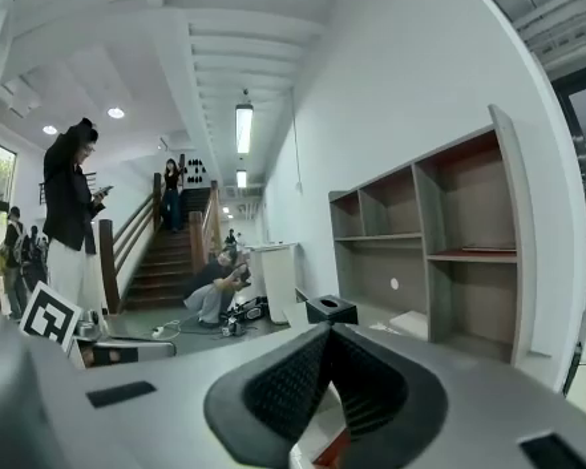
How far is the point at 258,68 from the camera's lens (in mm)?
1828

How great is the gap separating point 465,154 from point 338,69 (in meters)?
1.13

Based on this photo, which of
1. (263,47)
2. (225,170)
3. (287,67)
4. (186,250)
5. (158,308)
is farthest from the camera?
(225,170)

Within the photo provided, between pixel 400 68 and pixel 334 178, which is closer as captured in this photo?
pixel 400 68

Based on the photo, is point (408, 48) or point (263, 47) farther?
point (263, 47)

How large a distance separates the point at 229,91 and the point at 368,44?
2.02 metres

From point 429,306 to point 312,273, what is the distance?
1576 mm

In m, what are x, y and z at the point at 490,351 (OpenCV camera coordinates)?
(0.505, 0.325, 0.331)

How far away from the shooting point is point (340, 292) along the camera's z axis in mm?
1095

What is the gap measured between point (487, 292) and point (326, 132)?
1.38 metres

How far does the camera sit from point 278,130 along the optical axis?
301.9cm

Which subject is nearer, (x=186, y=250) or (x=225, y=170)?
(x=186, y=250)

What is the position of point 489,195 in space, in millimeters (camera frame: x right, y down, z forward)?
(515, -102, 371)

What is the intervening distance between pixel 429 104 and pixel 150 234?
5.35 metres

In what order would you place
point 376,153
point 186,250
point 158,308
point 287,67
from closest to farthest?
point 376,153
point 287,67
point 158,308
point 186,250

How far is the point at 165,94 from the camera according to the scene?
144.44 inches

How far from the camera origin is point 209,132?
311.6cm

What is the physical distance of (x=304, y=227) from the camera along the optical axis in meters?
2.12

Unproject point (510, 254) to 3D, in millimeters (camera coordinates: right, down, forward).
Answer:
(448, 47, 270)

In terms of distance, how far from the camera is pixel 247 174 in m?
4.84

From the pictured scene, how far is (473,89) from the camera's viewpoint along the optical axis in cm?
34.6

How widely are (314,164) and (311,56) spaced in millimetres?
1047

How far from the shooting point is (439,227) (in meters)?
0.50
